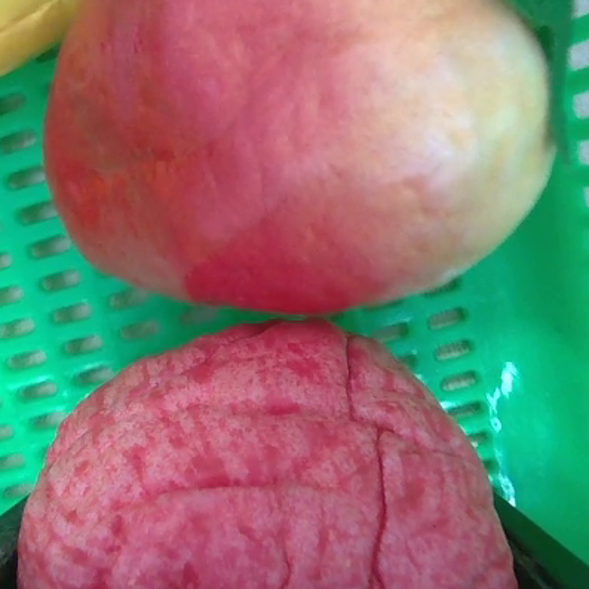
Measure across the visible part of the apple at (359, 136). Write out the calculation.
Real size ~ 6.7 cm
Opposite edges: (45, 136), (549, 136)
Apparent size = 549 - 45 = 504 px
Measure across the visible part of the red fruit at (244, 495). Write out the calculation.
Real size ~ 6.0 cm
Opposite edges: (31, 495), (491, 495)
Apparent size = 491 - 31 = 460 px
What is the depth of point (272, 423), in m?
0.072
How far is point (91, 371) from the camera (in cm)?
11.3
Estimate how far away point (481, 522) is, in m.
0.072
